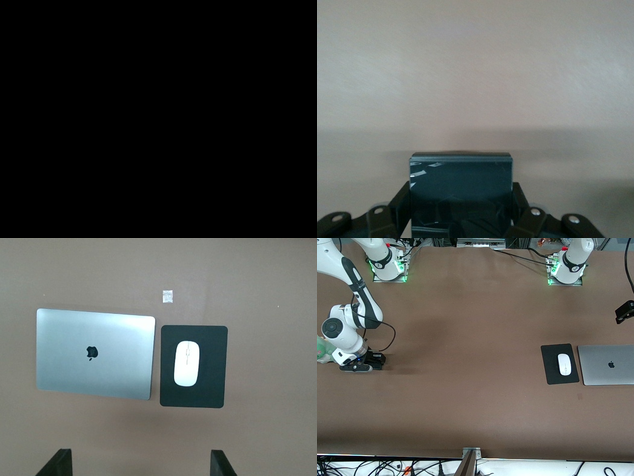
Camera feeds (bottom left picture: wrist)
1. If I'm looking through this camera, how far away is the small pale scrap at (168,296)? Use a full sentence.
The range from the camera to the small pale scrap at (168,296) is 581 mm.
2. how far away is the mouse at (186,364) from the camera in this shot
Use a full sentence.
From where the picture was taken, the mouse at (186,364) is about 593 mm away.
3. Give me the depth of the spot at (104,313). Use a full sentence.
The distance between the camera and the spot at (104,313) comes out to 588 mm.
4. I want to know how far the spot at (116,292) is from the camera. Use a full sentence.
The distance from the camera to the spot at (116,292) is 589 mm.
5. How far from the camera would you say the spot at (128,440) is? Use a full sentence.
The depth at the spot at (128,440) is 623 mm.
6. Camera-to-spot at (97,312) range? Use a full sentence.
Measured from the camera, the spot at (97,312) is 596 mm away.
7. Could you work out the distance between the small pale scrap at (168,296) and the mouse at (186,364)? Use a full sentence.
A string stretched from the small pale scrap at (168,296) to the mouse at (186,364) would measure 173 mm.
